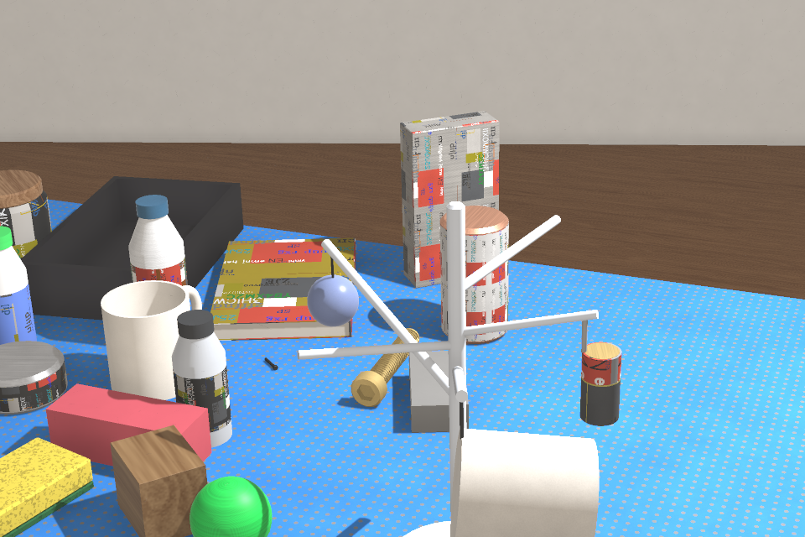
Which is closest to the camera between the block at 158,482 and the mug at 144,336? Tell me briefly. Closer: the block
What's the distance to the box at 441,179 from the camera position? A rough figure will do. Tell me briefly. I'd say 1.5 m.
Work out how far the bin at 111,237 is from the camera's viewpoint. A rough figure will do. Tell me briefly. 1.6 m from the camera.
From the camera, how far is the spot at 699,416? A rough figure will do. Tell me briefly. The depth is 1.2 m.
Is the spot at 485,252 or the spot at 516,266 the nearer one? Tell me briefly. I'd say the spot at 485,252.
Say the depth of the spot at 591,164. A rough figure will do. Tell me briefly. The camera is 4.0 m from the spot at 591,164.
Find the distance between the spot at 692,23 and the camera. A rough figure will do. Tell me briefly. Somewhere near 4.0 m.
